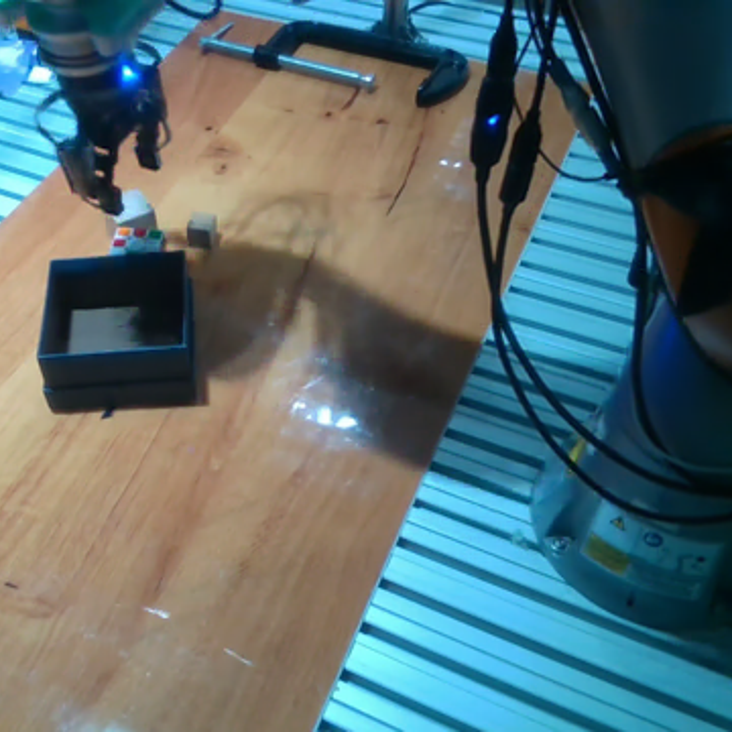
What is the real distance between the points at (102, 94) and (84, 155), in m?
0.059
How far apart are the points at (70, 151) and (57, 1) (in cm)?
14.2
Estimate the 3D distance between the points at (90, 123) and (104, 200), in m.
0.086
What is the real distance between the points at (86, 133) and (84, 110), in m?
0.023
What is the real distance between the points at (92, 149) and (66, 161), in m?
0.047
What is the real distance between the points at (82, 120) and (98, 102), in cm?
3.1
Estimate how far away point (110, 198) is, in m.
0.920
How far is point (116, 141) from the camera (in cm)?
88.5
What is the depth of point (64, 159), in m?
0.864
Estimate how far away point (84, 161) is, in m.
0.860
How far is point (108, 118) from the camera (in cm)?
87.2
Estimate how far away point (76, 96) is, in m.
0.837
